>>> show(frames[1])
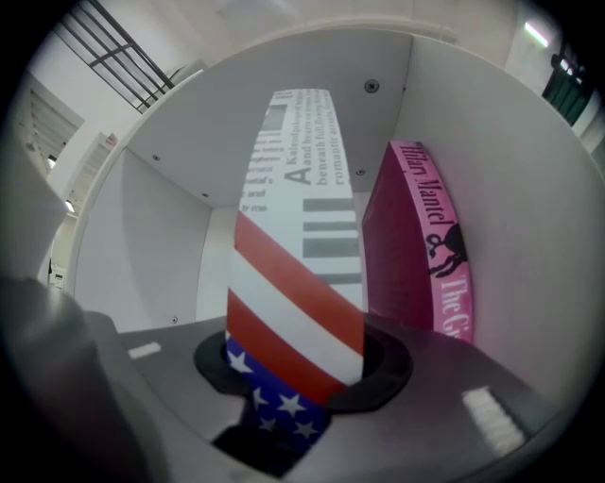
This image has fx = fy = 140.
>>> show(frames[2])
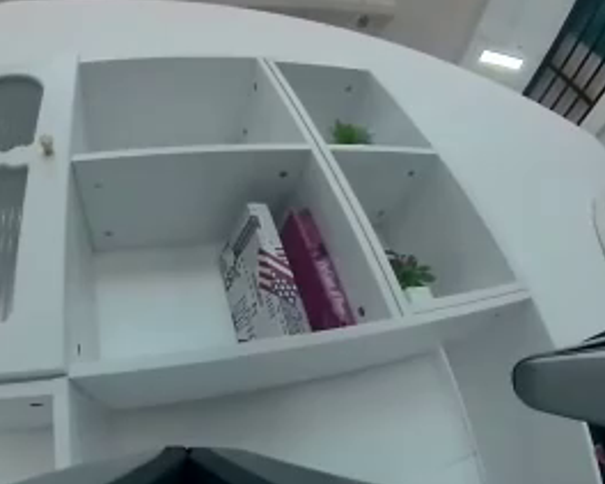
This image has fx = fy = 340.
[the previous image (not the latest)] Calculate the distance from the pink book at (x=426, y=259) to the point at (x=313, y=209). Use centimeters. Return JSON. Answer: {"answer_cm": 7.1}
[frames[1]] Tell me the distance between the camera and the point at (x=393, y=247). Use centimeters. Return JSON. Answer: {"answer_cm": 11.2}
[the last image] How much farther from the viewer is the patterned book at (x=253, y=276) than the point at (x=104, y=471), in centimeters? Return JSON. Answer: {"answer_cm": 48.2}
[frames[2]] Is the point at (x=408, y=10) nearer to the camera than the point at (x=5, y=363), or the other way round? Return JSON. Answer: {"answer": "point at (x=5, y=363)"}
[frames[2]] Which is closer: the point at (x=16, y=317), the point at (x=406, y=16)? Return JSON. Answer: {"answer": "point at (x=16, y=317)"}
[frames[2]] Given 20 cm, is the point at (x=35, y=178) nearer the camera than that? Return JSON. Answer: {"answer": false}
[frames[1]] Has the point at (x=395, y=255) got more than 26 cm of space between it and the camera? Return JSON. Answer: {"answer": false}
